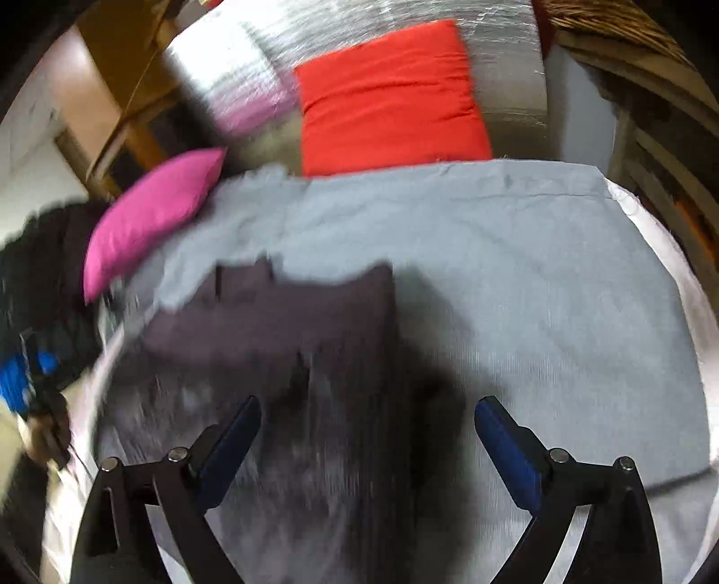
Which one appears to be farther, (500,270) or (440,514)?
(500,270)

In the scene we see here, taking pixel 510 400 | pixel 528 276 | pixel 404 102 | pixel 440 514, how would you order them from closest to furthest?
pixel 440 514 → pixel 510 400 → pixel 528 276 → pixel 404 102

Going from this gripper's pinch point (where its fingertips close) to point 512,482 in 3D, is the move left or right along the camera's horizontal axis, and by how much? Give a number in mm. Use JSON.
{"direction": "right", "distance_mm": 51}

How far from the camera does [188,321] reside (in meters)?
0.307

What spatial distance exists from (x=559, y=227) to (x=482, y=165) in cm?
15.9

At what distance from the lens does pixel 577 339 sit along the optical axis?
0.198m

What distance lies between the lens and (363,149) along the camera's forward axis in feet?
1.492

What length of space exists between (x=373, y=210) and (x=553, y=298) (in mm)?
270

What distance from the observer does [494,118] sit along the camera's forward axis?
48.5 cm

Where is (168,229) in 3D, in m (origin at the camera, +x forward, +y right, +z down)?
(0.414, -0.369, -0.161)

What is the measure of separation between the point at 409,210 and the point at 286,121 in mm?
584

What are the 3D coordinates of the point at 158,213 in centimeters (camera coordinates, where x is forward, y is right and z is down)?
(39.6, -39.0, -19.1)

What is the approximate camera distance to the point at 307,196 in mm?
466

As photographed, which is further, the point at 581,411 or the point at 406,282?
the point at 406,282

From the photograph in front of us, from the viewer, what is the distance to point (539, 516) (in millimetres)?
45

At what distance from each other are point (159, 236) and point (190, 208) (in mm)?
87

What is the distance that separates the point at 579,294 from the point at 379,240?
9.69 inches

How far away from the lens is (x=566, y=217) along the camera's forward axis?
0.893 feet

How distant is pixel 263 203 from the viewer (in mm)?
448

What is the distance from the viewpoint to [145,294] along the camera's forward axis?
50.0cm

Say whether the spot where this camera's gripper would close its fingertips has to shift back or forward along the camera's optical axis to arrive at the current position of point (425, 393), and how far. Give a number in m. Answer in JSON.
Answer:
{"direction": "forward", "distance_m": 0.092}

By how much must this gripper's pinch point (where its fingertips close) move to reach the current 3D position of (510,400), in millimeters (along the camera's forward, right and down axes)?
(67, 118, 33)

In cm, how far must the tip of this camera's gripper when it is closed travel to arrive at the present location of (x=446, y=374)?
12.0

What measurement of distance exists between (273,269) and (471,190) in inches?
11.77

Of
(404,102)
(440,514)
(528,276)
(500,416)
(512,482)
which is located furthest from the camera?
(404,102)

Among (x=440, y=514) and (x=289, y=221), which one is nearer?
(x=440, y=514)

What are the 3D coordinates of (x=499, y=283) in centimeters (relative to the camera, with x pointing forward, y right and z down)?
(25.8, 13.8, -3.1)
